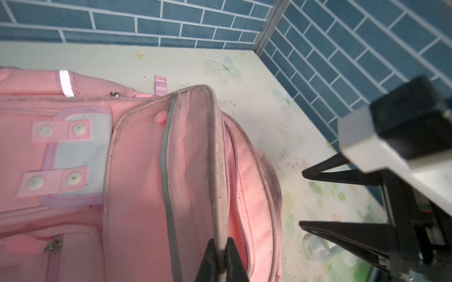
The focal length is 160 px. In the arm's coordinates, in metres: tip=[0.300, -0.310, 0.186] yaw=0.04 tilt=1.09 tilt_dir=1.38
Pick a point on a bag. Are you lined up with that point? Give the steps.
Bag: at (134, 175)
Spot straight below the gripper: (170, 257)
Offset right in the image ≈ -0.065 m
Offset up in the image ≈ 0.075 m
Image right, in the arm's axes = (cos(yaw), sin(yaw)) = (cos(0.04), sin(0.04)) = (0.999, 0.040)
Image up, in the arm's axes = (-sin(yaw), cos(yaw)) = (-0.040, 0.999)
Move = offset right * image right + offset up * image up = -0.065 * (0.999, 0.040) + 0.075 * (-0.040, 0.999) = (-0.068, 0.072) m
New position = tip + move = (0.300, -0.310) + (-0.068, 0.072) = (0.232, -0.238) m
Length of the move = sqrt((-0.068)^2 + 0.072^2) = 0.099 m
Lined up (within 0.02 m)? 0.099 >= 0.02, so no
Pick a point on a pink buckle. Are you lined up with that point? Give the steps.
Pink buckle: at (44, 182)
Spot straight below the gripper: (170, 257)
Offset right in the image ≈ -0.150 m
Offset up in the image ≈ 0.062 m
Image right, in the arm's axes = (cos(yaw), sin(yaw)) = (cos(0.04), sin(0.04)) = (0.999, 0.040)
Image up, in the arm's axes = (-sin(yaw), cos(yaw)) = (-0.040, 0.999)
Move = offset right * image right + offset up * image up = -0.150 * (0.999, 0.040) + 0.062 * (-0.040, 0.999) = (-0.152, 0.056) m
New position = tip + move = (0.300, -0.310) + (-0.152, 0.056) = (0.148, -0.254) m
Length of the move = sqrt((-0.152)^2 + 0.056^2) = 0.162 m
Lined up (within 0.02 m)? 0.162 >= 0.02, so no
